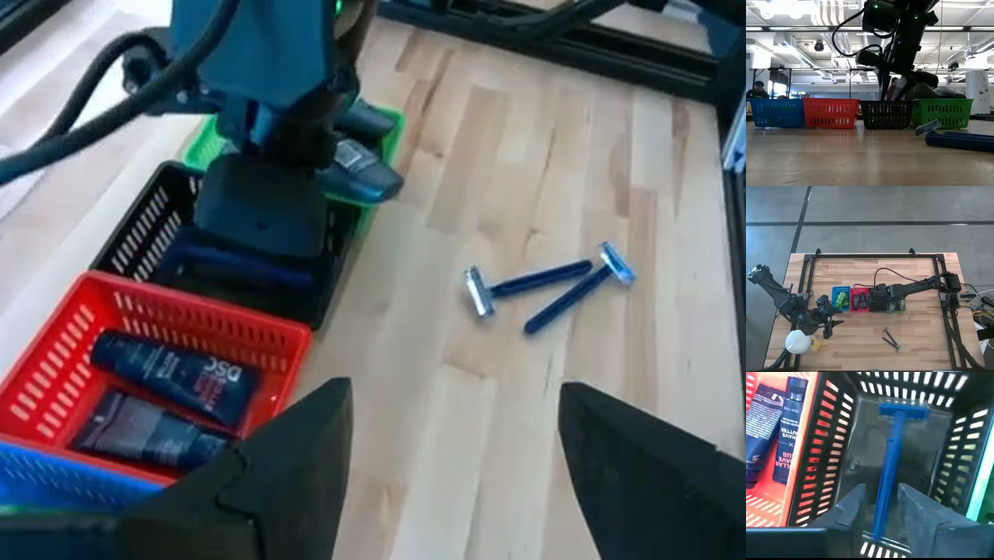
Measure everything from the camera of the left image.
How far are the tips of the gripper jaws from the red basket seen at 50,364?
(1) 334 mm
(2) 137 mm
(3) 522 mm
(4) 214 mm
(1)
